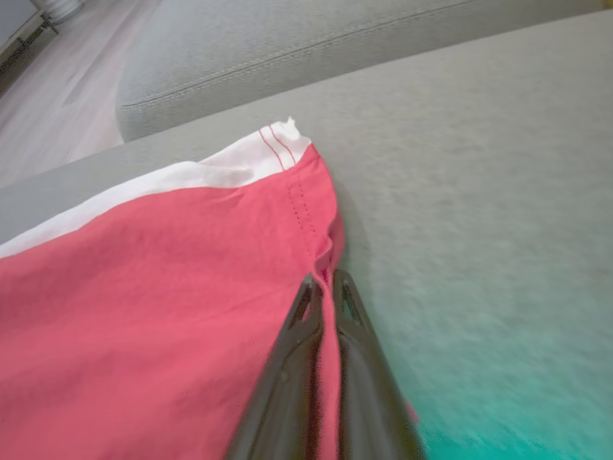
### Estimate the camera's range to the point at x=406, y=150. [millimetres] Format: JSON
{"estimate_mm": 135}

### Estimate the camera's range to the point at x=77, y=34. [millimetres] Format: JSON
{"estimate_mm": 2127}

### Estimate the camera's range to the point at x=433, y=114. [millimetres] Format: JSON
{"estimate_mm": 145}

### Estimate the camera's range to the point at x=231, y=120. [millimetres] Format: JSON
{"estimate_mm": 204}

### Estimate the camera's range to the point at x=119, y=50. [millimetres] Format: JSON
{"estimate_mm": 1637}

